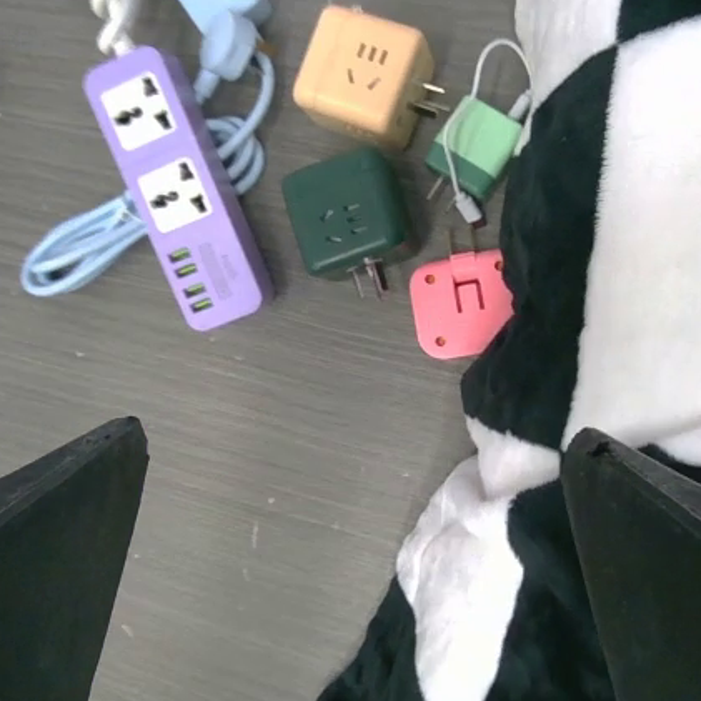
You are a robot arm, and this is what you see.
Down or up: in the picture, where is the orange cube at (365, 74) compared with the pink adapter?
up
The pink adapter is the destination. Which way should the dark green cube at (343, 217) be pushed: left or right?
right
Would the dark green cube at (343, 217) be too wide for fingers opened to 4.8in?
nope
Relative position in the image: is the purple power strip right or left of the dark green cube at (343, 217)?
left
